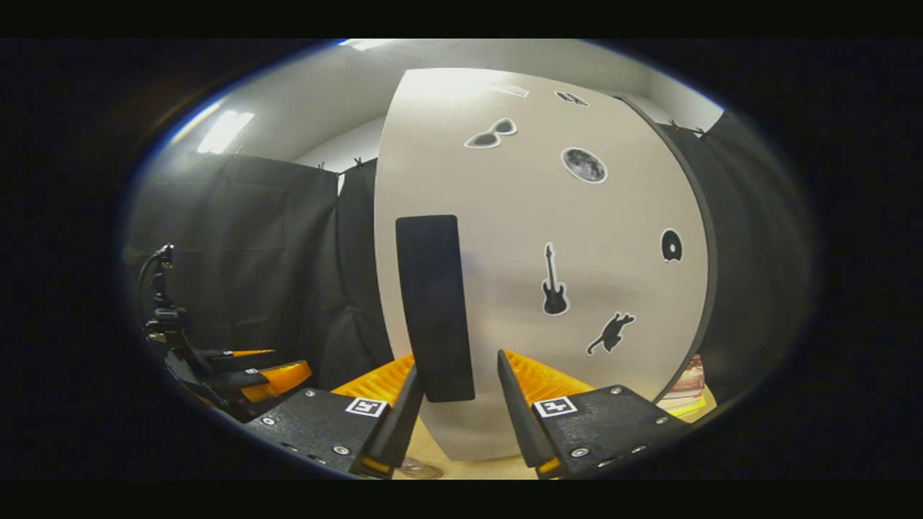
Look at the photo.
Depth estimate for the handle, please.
0.125 metres
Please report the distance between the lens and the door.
0.145 metres
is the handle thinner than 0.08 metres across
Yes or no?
Yes
